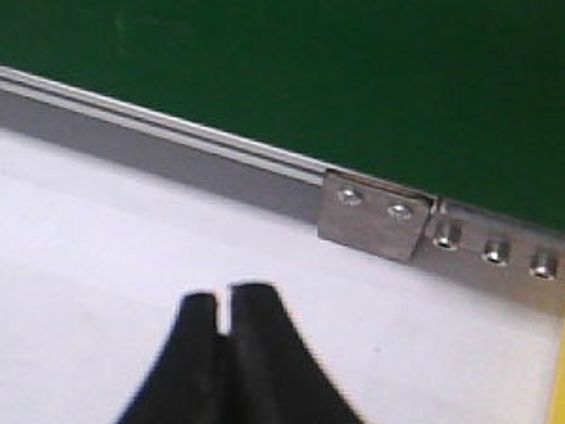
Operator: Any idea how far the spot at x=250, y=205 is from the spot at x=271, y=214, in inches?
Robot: Roughly 0.3 inches.
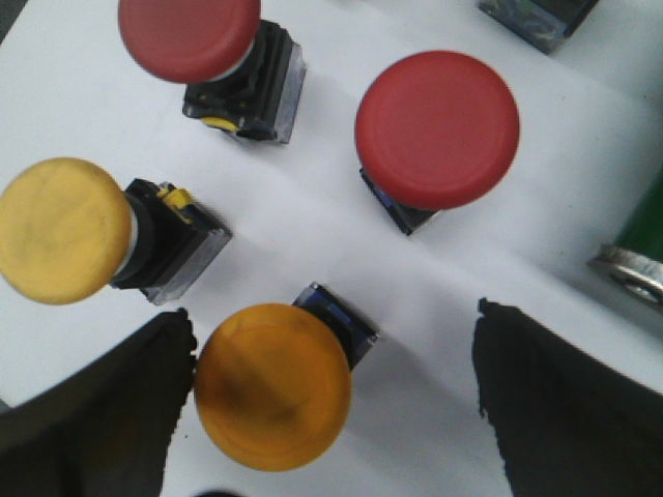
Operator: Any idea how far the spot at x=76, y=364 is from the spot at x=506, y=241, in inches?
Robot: Roughly 6.9 inches.
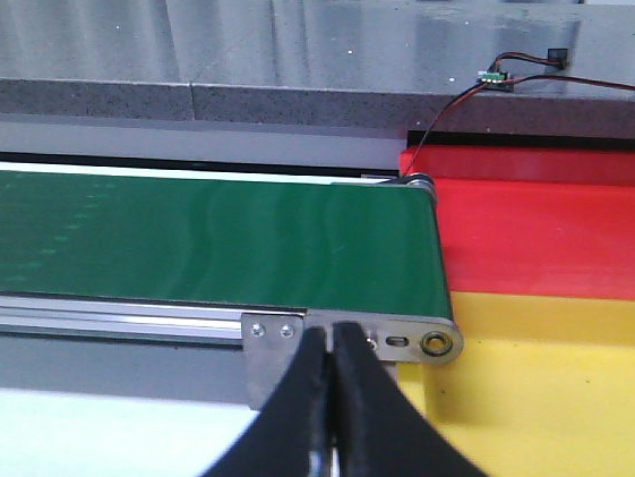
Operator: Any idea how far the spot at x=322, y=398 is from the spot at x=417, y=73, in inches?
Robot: Roughly 21.8 inches.
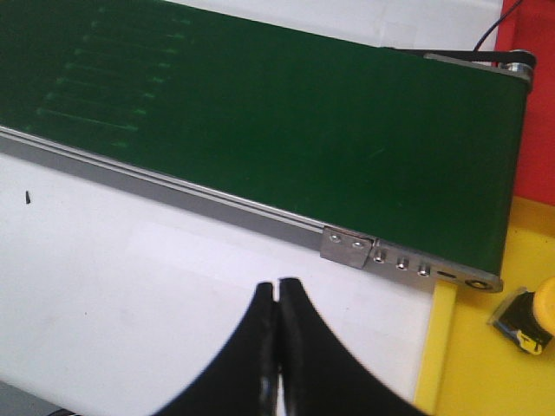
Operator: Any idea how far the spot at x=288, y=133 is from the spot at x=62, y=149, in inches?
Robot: Roughly 6.5 inches.
